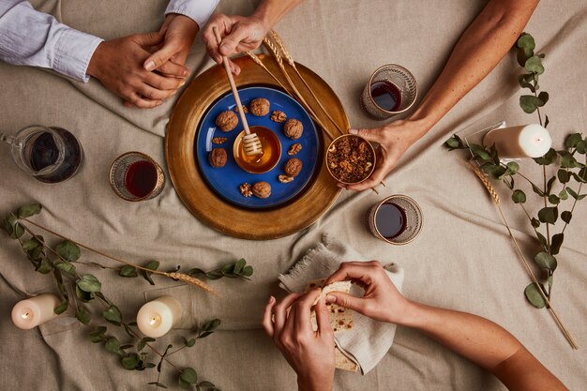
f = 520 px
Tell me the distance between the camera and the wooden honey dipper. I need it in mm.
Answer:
856 millimeters.
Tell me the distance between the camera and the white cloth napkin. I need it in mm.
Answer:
864 millimeters.
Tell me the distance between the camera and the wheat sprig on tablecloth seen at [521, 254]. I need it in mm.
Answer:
918 millimeters.
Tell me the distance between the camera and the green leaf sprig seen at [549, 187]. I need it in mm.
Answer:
908 millimeters.
